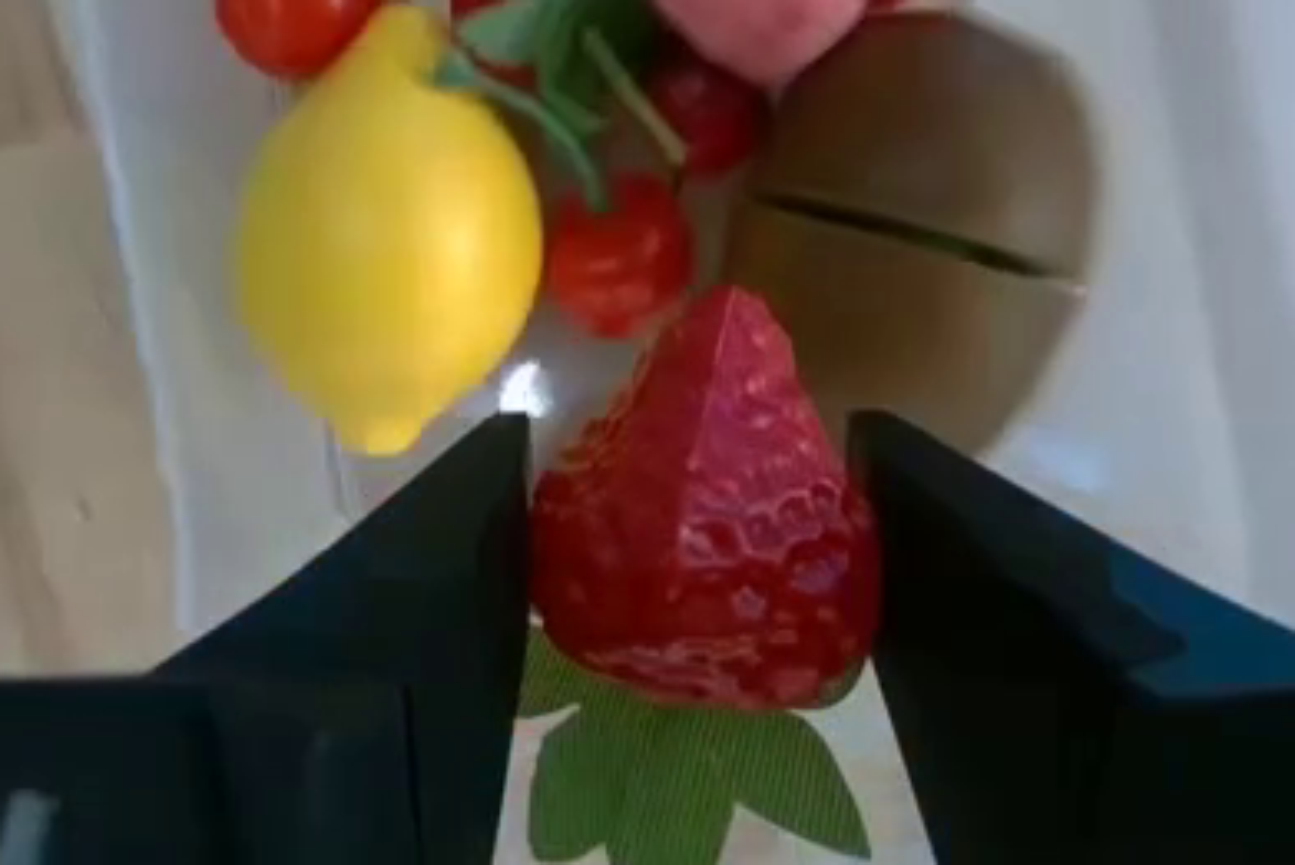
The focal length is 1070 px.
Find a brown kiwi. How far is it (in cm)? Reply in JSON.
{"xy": [915, 217], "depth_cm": 13.7}
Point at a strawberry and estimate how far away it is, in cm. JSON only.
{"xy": [700, 548], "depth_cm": 8.5}
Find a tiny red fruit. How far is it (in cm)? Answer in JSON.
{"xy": [621, 256], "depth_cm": 16.0}
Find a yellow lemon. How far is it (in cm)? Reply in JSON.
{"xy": [392, 217], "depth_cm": 14.3}
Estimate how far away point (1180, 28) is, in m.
0.197
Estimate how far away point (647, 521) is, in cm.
8.7
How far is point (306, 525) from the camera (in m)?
0.208
